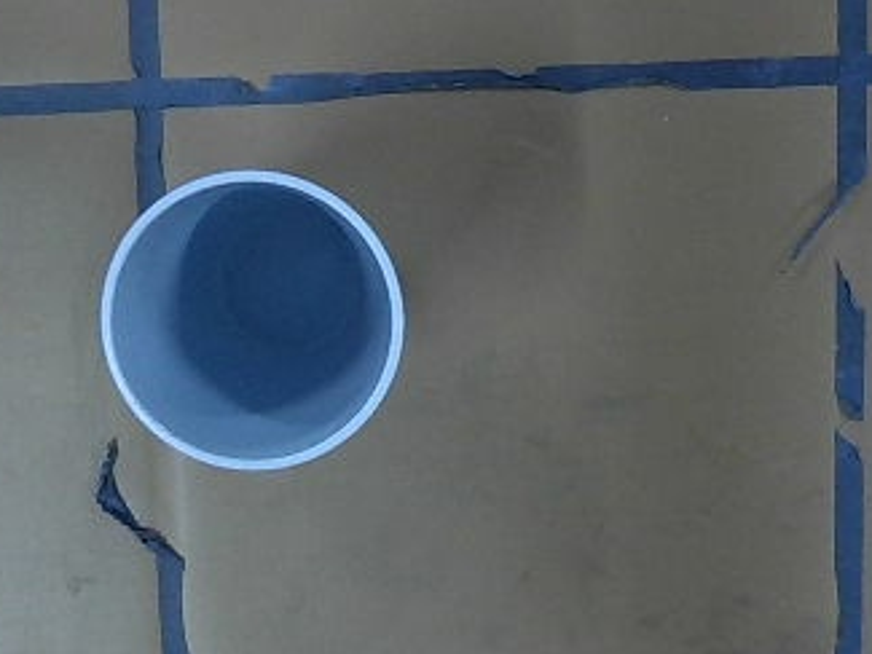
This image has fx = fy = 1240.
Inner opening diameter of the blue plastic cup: 7 cm
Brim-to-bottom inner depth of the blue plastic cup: 10 cm
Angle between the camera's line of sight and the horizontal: 81 deg
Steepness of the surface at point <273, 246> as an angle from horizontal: 1 deg
